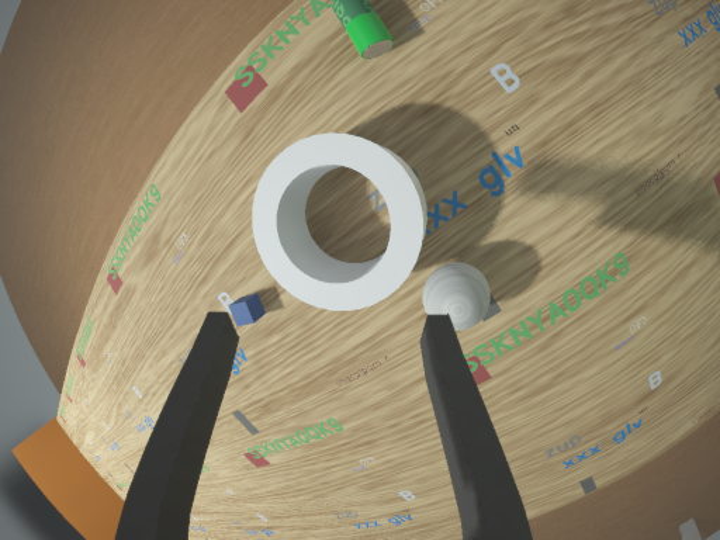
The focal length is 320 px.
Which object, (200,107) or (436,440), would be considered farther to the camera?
(436,440)

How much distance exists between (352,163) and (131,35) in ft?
5.737

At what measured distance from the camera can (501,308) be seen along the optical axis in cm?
23.4

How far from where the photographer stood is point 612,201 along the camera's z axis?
18.7 cm

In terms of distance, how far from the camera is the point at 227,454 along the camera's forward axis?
39.2 centimetres

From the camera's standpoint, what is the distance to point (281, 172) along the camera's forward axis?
0.642ft

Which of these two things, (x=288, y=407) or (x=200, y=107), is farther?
(x=288, y=407)

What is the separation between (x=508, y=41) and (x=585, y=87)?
0.066 m

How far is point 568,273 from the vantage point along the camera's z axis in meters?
0.212

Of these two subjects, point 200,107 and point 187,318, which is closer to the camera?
point 200,107

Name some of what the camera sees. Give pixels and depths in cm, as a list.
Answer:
- ball (457, 294): 19.3 cm
- battery (363, 27): 17.4 cm
- block (246, 310): 26.9 cm

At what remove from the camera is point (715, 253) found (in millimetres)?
163

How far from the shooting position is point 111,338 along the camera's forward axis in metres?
0.391

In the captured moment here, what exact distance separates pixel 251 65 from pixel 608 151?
292mm

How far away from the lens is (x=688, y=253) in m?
0.174

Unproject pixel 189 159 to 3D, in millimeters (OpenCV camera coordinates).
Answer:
(-162, -105, 264)

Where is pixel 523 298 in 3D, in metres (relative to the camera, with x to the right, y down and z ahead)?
(0.127, 0.022, 0.227)

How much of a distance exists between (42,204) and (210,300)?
8.457ft
